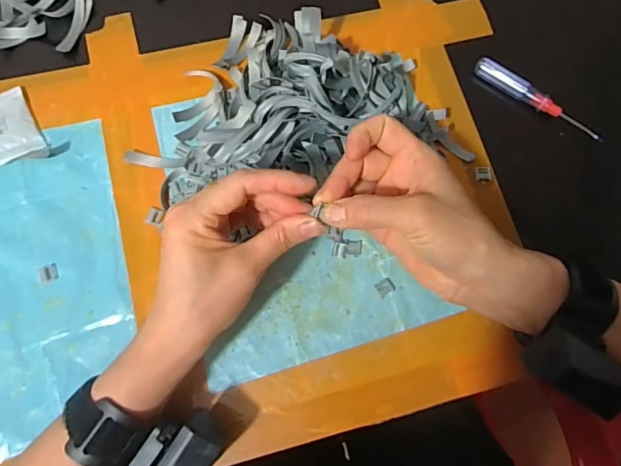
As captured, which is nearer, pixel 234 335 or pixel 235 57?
pixel 234 335

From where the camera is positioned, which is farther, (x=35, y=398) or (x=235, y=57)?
(x=235, y=57)

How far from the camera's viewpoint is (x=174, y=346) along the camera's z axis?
0.965 feet

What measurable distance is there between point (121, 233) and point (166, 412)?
0.471 ft

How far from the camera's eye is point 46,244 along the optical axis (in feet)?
1.280

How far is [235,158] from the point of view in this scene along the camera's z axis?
381 millimetres

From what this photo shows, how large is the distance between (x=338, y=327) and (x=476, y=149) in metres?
0.187

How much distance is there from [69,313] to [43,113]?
0.171m

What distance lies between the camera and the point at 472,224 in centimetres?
29.1

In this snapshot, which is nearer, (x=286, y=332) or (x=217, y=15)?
(x=286, y=332)

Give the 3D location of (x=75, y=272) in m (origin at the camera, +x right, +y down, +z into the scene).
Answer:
(-0.179, 0.030, 0.383)

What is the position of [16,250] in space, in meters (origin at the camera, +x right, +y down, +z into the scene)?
(-0.227, 0.013, 0.389)

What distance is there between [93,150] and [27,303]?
0.421 feet

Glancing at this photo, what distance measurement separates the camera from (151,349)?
29.8 centimetres

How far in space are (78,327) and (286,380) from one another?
0.524 feet

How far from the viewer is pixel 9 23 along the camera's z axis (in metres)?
0.436

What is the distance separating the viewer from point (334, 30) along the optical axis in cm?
42.8

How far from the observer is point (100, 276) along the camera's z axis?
14.98 inches

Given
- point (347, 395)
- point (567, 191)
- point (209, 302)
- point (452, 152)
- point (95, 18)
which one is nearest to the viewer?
point (209, 302)

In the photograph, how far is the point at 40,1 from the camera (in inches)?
17.42

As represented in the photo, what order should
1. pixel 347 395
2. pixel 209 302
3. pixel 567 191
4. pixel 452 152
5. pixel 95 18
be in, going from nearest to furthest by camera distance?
pixel 209 302 < pixel 347 395 < pixel 452 152 < pixel 95 18 < pixel 567 191

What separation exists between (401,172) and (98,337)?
253 mm

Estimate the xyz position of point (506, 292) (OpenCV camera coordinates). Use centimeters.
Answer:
(12.3, 3.7, 29.8)
